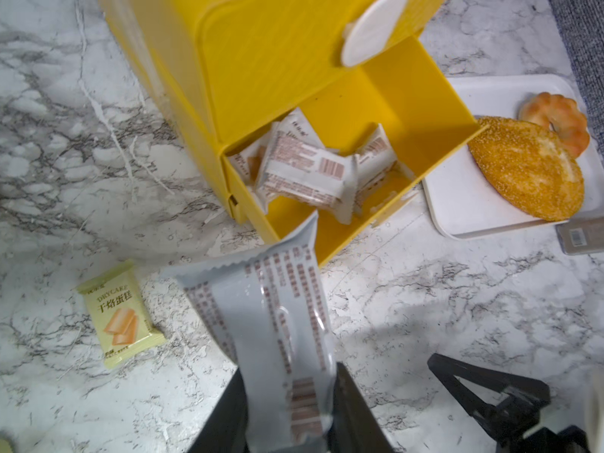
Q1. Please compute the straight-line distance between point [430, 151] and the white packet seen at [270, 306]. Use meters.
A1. Somewhere around 0.239 m.

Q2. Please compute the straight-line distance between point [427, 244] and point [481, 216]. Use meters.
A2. Somewhere around 0.093 m.

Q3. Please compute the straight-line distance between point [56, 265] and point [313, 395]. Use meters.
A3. Somewhere around 0.294 m.

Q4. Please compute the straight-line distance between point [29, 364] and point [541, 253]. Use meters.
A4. Somewhere around 0.605 m.

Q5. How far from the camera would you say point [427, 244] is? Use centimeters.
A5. About 33.2 cm from the camera.

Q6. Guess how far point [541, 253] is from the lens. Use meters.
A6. I'd estimate 0.370 m.

